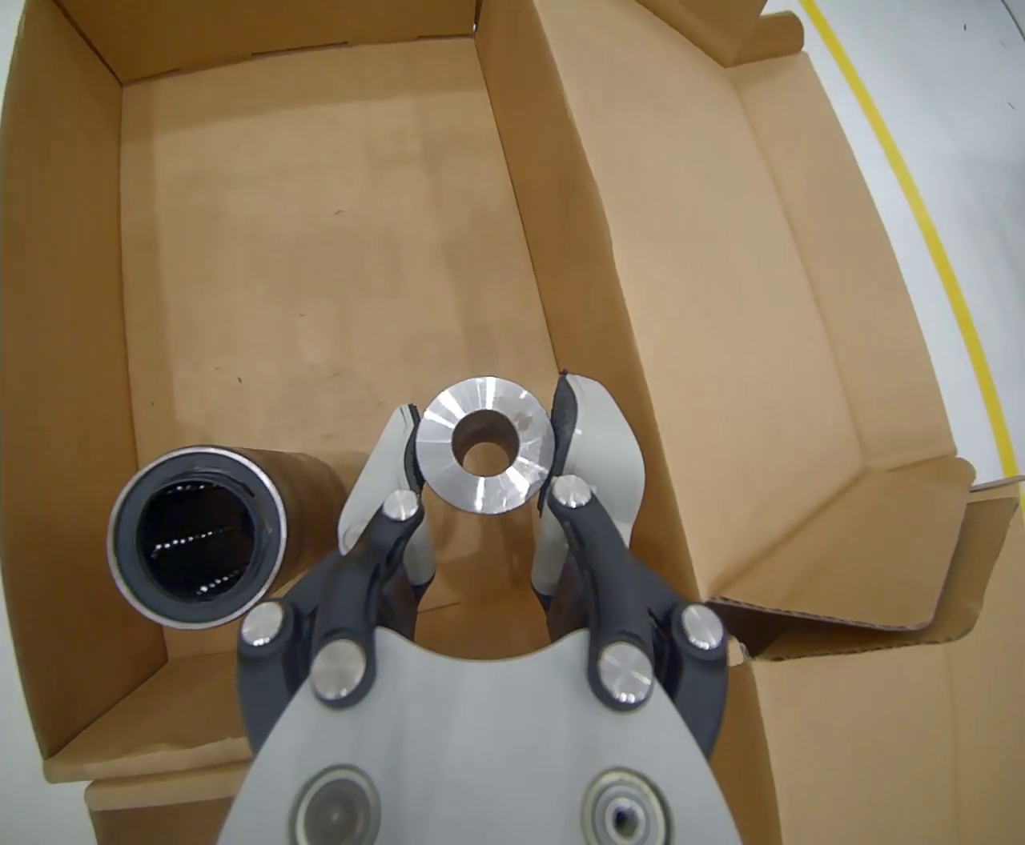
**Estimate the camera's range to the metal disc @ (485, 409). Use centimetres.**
About 11.3 cm.

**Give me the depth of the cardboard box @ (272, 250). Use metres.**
About 0.189 m.

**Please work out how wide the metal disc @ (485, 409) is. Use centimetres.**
About 3.9 cm.

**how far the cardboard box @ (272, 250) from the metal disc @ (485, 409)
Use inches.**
About 6.1 in.

